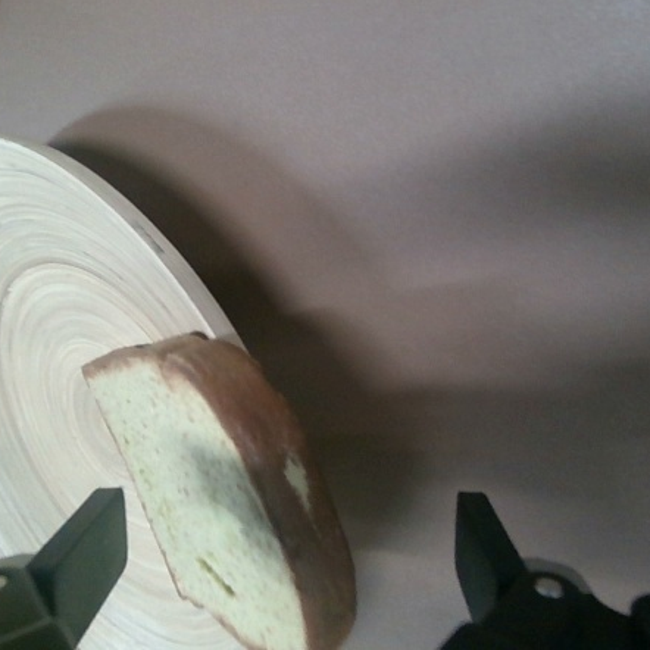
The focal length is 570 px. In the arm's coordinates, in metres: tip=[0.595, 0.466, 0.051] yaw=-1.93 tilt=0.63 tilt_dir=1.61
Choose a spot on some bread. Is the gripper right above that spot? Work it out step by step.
Bread: pixel (234, 496)
Going straight down, the gripper lands at: (297, 506)
Gap right in the picture ≈ -0.013 m
Gap up in the picture ≈ 0.006 m
Picture right, in the arm's axes = (cos(yaw), sin(yaw)) = (cos(-1.93), sin(-1.93)) = (-0.352, -0.936)
Picture up, in the arm's axes = (-sin(yaw), cos(yaw)) = (0.936, -0.352)
Move = gap right × picture right + gap up × picture up = -0.013 × (-0.352, -0.936) + 0.006 × (0.936, -0.352) = (0.010, 0.010) m
Goal = tip + move = (0.595, 0.466) + (0.010, 0.010) = (0.605, 0.476) m
Distance to move = √(0.010² + 0.010²) = 0.014 m
Lined up (within 0.02 m)? 0.014 < 0.02, so yes
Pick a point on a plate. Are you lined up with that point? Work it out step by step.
Plate: pixel (31, 271)
Going straight down, the gripper lands at: (297, 506)
Gap right in the picture ≈ -0.177 m
Gap up in the picture ≈ 0.035 m
Picture right, in the arm's axes = (cos(yaw), sin(yaw)) = (cos(-1.93), sin(-1.93)) = (-0.352, -0.936)
Picture up, in the arm's axes = (-sin(yaw), cos(yaw)) = (0.936, -0.352)
Move = gap right × picture right + gap up × picture up = -0.177 × (-0.352, -0.936) + 0.035 × (0.936, -0.352) = (0.095, 0.153) m
Goal = tip + move = (0.595, 0.466) + (0.095, 0.153) = (0.690, 0.619) m
Distance to move = √(0.095² + 0.153²) = 0.180 m
Lined up (within 0.02 m)? 0.180 ≥ 0.02, so no
